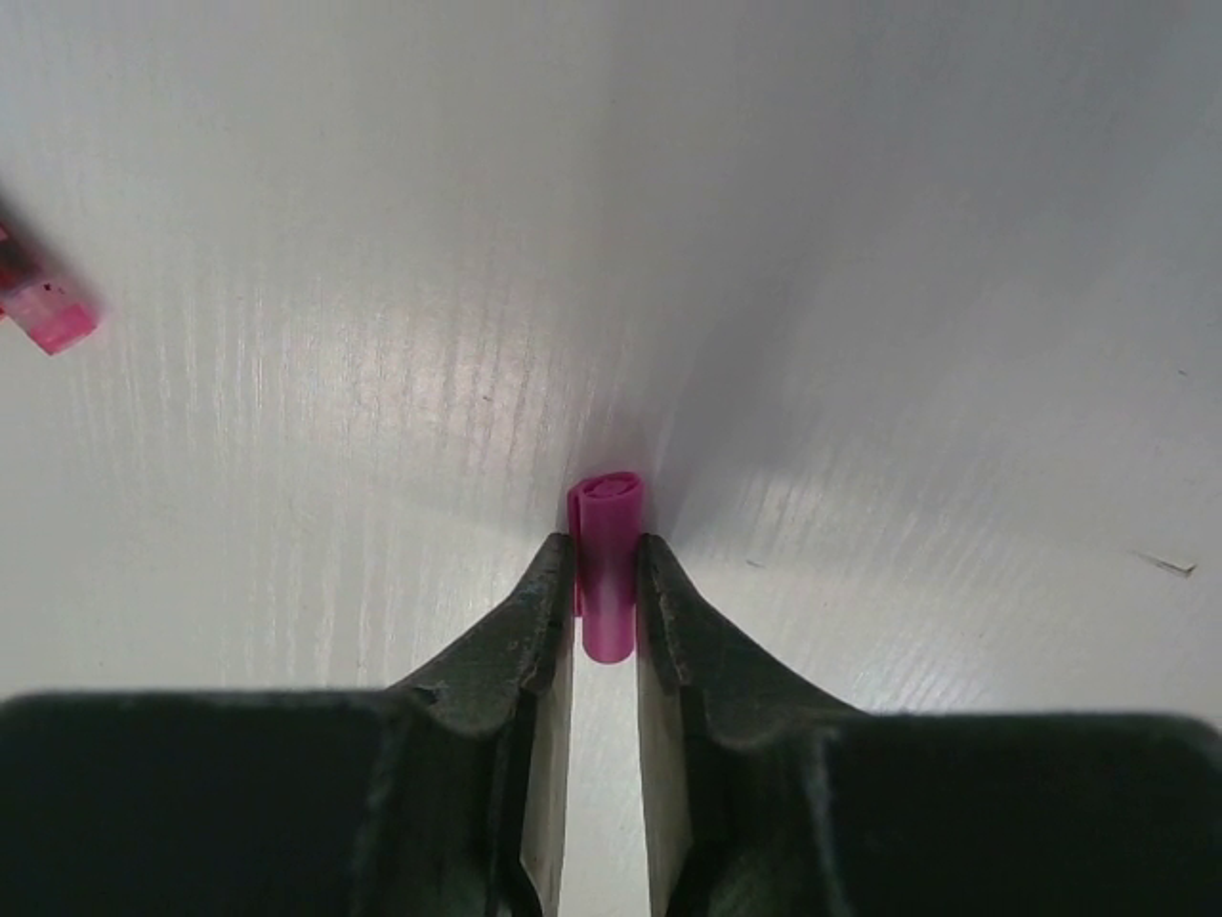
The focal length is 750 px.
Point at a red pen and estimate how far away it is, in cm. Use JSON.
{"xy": [48, 306], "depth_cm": 13.1}
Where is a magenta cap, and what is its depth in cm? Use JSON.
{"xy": [608, 501], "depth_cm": 13.7}
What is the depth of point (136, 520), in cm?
15.9
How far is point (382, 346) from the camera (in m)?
0.13
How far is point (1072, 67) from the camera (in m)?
0.10
